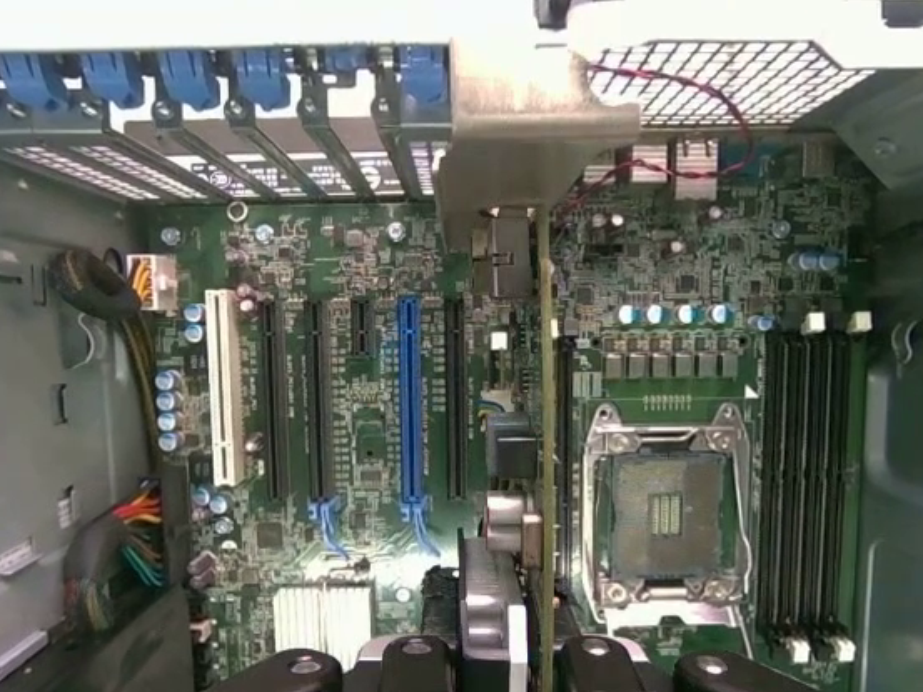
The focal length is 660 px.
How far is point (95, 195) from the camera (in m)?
0.262
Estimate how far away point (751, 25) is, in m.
0.138
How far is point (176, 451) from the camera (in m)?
0.297
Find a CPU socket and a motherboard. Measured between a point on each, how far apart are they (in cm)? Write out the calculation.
CPU socket: pixel (670, 509), depth ≈ 30.0 cm
Motherboard: pixel (363, 417), depth ≈ 29.7 cm
Difference in the image plane ≈ 14.6 cm
Depth difference = 30.0 - 29.7 = 0.3 cm
Total distance = √(difference in the image plane² + depth difference²) = √(14.6² + 0.3²) = 14.6 cm
